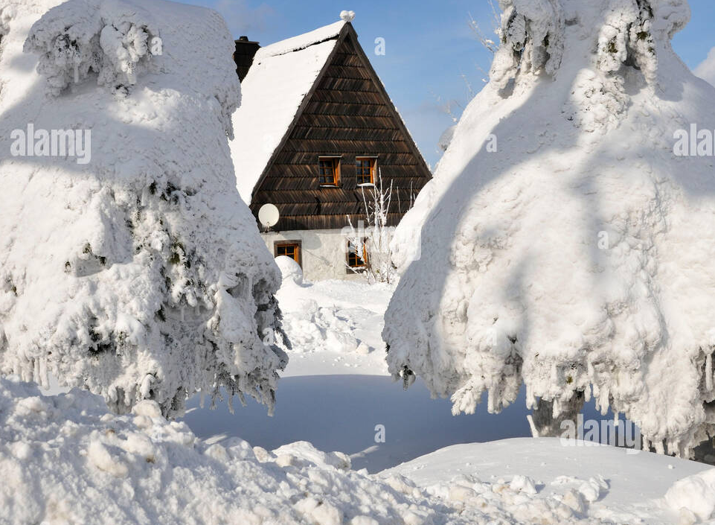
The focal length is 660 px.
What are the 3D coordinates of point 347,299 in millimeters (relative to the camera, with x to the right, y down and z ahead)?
(-215, 787, 14035)

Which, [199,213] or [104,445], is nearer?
[104,445]

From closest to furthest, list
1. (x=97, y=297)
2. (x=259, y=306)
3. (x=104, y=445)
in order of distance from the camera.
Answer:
(x=104, y=445) → (x=97, y=297) → (x=259, y=306)

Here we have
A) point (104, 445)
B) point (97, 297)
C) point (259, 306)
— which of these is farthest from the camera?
point (259, 306)

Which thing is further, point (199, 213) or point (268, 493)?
point (199, 213)

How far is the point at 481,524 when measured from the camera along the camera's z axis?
9.85ft

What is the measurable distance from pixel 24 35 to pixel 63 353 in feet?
10.2

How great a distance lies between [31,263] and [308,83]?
12999 mm

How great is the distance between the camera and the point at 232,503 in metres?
2.48

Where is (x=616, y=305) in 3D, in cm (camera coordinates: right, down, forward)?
(194, 32, 490)

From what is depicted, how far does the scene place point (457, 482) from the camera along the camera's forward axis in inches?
149

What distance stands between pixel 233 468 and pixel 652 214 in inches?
153

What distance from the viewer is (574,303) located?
494 centimetres

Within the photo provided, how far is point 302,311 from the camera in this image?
37.6 feet

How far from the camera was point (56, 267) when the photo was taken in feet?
16.4

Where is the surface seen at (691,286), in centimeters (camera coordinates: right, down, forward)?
(263, 19, 514)

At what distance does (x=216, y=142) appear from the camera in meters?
5.79

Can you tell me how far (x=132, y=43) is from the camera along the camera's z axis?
18.1 feet

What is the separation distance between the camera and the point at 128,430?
9.27ft

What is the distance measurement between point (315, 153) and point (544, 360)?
1355 centimetres

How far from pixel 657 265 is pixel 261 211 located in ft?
41.7

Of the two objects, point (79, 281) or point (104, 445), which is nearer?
point (104, 445)

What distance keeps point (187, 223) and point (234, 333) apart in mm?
946
